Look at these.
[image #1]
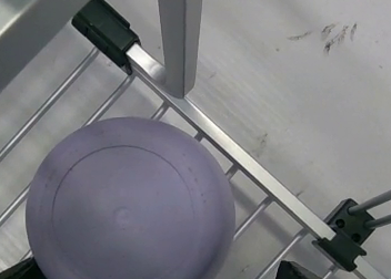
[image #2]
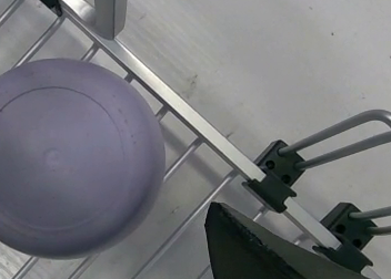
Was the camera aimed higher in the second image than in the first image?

no

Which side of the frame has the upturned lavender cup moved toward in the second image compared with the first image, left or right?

left

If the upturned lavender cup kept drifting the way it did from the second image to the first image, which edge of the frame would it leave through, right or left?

right

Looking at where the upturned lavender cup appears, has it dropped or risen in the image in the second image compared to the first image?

risen

